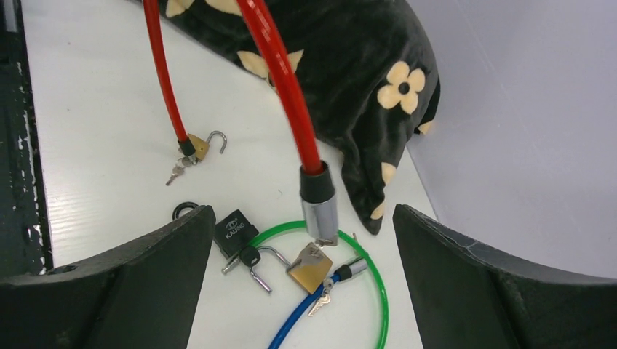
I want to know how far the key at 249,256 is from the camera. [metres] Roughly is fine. about 0.44 m
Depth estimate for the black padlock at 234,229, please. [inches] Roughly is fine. about 17 in
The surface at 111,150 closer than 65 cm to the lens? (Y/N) Y
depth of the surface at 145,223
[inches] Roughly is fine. about 16 in
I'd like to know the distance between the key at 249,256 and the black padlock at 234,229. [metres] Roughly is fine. about 0.04 m
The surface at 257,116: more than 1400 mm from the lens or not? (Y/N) N
